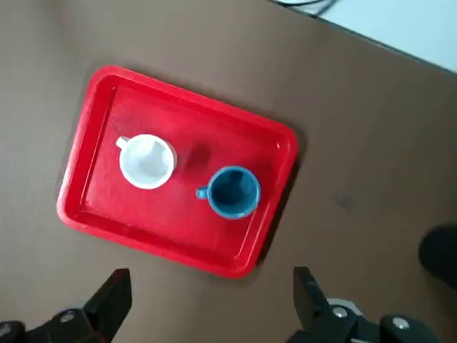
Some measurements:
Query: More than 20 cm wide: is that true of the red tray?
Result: Yes
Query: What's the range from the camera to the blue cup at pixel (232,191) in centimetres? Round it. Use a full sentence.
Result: In camera coordinates, the blue cup at pixel (232,191) has a depth of 46 cm.
